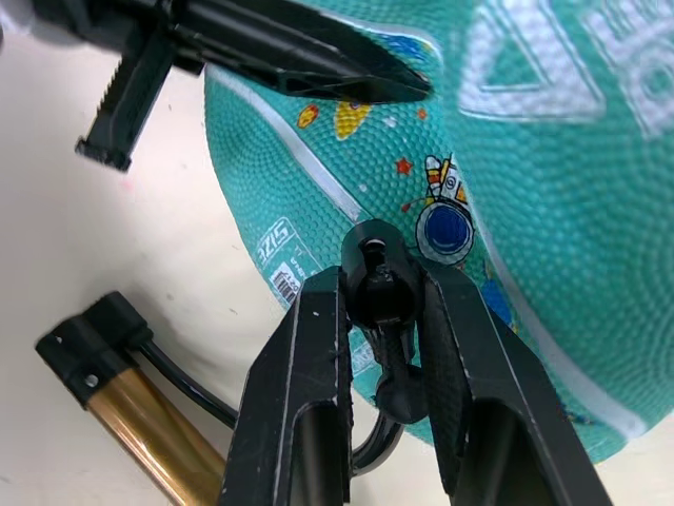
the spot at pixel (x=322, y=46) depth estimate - 11 centimetres
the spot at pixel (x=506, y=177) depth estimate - 8 centimetres
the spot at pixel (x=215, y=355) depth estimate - 22 centimetres
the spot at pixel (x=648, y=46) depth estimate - 7 centimetres
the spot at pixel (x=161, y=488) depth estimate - 19 centimetres
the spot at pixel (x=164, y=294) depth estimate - 23 centimetres
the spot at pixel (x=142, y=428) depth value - 19 centimetres
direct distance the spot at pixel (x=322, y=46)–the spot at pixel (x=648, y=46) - 7 centimetres
